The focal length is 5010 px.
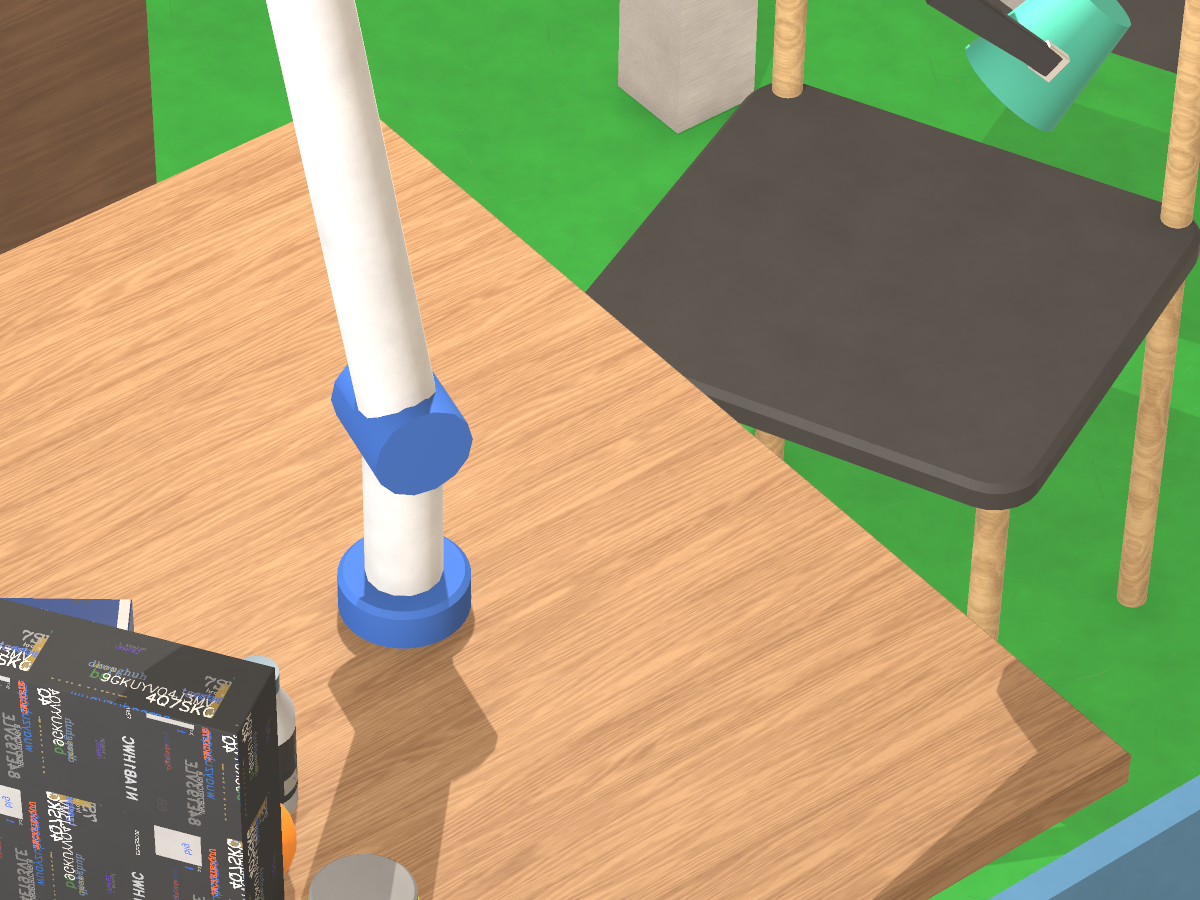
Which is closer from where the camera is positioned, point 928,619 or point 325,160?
point 325,160

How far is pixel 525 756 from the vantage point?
3321 millimetres

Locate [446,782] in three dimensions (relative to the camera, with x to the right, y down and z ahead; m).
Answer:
(-0.101, 0.219, 3.302)

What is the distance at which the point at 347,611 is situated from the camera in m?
3.394

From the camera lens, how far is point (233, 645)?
339.5 centimetres

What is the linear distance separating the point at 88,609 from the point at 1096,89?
2.169 meters

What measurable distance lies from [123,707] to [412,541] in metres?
0.448

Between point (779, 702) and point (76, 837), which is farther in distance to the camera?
point (779, 702)

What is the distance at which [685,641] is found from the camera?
340.4cm

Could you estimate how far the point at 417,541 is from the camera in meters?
3.352

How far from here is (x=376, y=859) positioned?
10.189ft

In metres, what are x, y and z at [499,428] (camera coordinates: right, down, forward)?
(-0.072, -0.015, 3.562)

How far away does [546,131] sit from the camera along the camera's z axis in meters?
5.197

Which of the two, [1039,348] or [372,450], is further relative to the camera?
[1039,348]

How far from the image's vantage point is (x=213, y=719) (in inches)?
115.40

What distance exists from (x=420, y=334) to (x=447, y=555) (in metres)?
0.224

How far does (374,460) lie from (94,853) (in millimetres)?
373

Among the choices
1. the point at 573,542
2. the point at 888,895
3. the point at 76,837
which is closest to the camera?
the point at 76,837

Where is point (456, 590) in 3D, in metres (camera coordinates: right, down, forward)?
(-0.097, 0.095, 3.387)

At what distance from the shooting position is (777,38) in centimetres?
446.3

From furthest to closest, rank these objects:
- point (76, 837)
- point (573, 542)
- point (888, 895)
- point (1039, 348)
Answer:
point (1039, 348) → point (573, 542) → point (888, 895) → point (76, 837)

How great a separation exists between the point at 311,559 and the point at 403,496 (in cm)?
16.0

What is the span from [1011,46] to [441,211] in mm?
606
